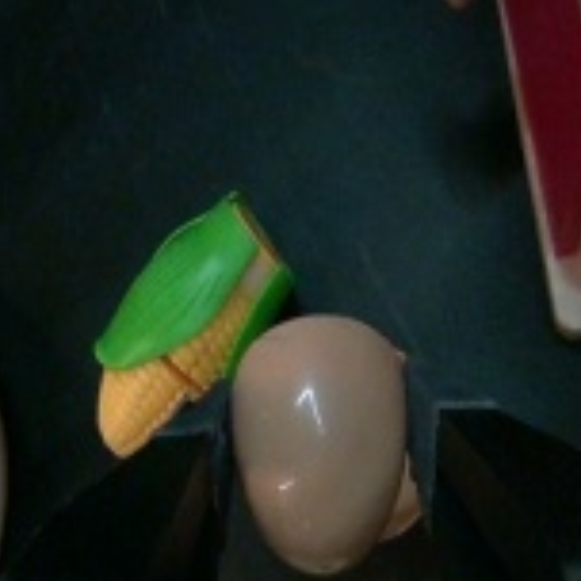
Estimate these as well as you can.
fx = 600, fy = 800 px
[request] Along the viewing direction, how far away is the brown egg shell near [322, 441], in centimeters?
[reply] Approximately 11.5 cm.
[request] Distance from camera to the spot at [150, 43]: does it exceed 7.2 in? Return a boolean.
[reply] True
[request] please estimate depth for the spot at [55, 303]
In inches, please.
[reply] 9.8 in from the camera.
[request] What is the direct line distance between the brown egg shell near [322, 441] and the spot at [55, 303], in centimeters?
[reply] Somewhere around 17.2 cm.
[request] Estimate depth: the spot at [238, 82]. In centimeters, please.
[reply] It's 24.5 cm away.
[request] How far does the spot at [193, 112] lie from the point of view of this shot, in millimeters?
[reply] It's 249 mm away.
